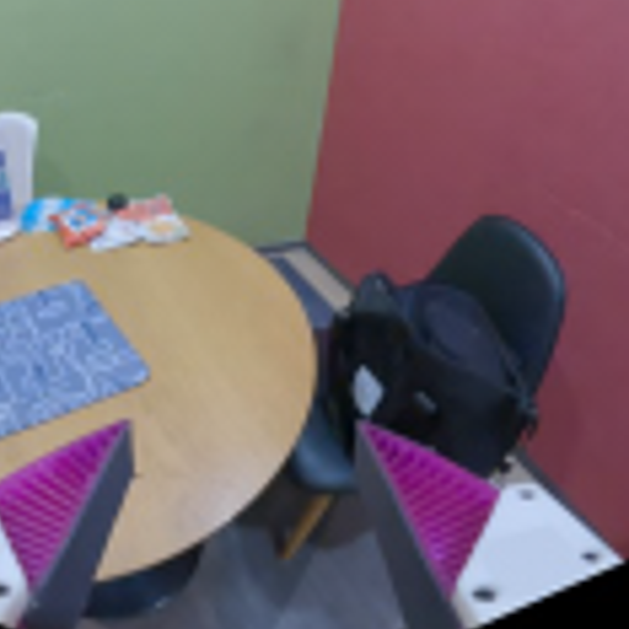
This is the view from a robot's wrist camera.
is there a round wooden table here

yes

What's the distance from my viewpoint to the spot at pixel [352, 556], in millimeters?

1158 millimeters

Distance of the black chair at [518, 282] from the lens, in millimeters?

925 millimeters

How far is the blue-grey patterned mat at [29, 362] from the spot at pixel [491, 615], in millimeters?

608 millimeters

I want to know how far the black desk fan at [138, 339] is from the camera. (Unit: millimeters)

I don't see the black desk fan anywhere in the frame.

